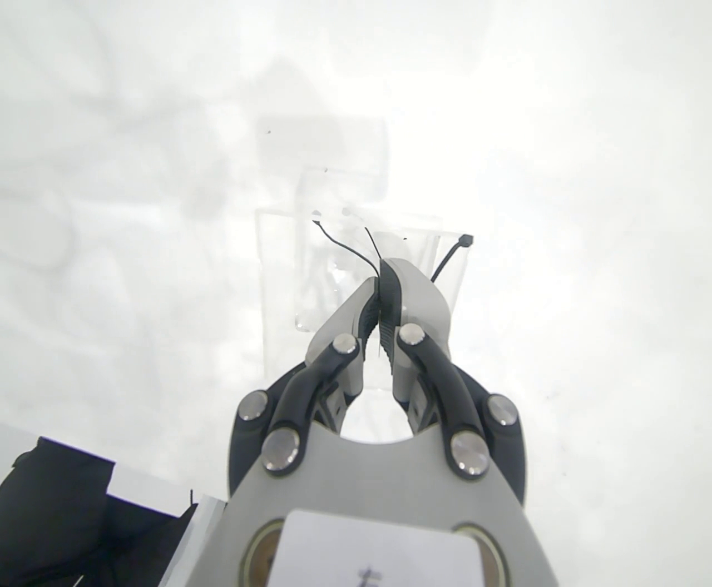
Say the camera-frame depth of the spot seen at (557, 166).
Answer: 13.4 centimetres.
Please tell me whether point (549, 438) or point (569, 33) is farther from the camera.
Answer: Point (549, 438).
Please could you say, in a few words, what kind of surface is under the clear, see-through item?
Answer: A bright white surface
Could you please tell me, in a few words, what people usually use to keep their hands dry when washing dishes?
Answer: Rubber gloves
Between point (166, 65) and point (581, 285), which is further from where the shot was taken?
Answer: Point (581, 285).
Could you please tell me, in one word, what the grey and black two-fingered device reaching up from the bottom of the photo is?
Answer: Gripper
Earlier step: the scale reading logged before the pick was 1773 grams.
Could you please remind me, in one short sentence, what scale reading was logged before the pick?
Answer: The logged scale reading was 1773 grams.
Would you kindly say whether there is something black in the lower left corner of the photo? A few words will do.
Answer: Yes, there is.
